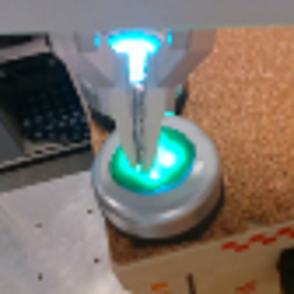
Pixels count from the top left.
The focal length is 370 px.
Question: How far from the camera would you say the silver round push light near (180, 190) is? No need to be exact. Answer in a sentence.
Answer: Relative to the camera, the silver round push light near (180, 190) sits at a depth of 173 mm.

